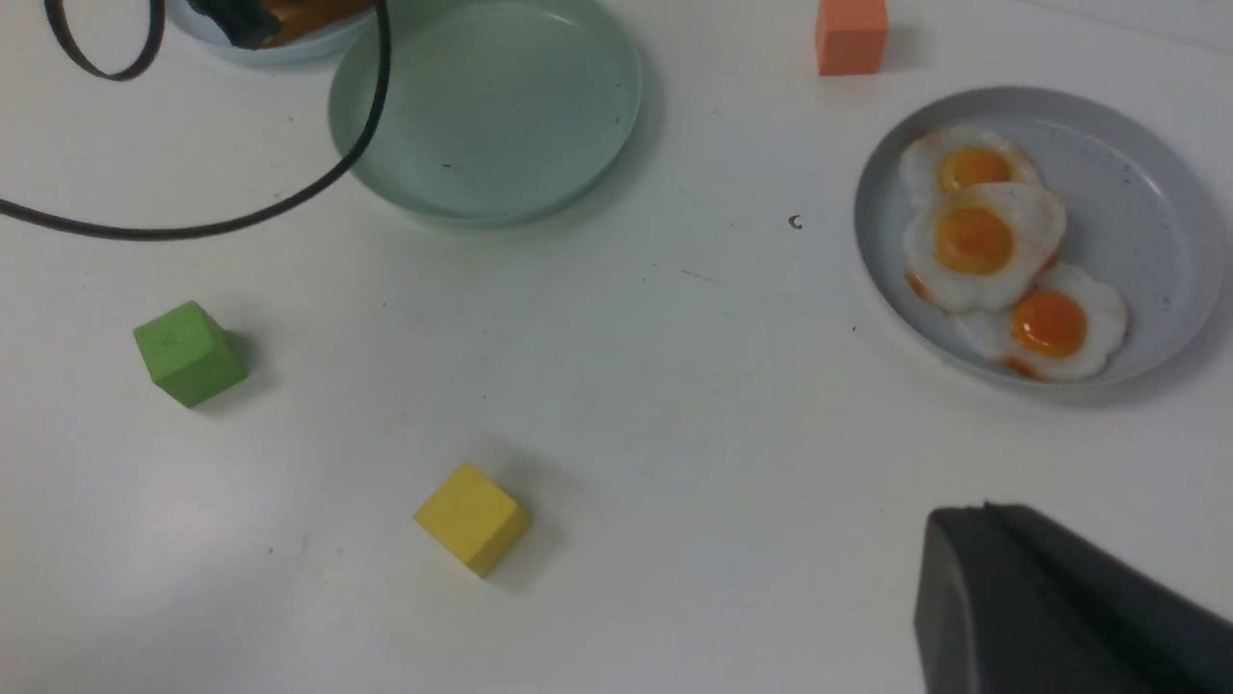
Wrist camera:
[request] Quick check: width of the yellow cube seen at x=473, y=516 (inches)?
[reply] 1.8 inches
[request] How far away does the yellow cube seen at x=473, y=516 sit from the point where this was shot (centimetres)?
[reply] 39.7 centimetres
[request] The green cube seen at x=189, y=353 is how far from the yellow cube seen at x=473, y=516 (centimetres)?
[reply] 17.2 centimetres
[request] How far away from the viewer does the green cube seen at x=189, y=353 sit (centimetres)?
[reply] 43.9 centimetres
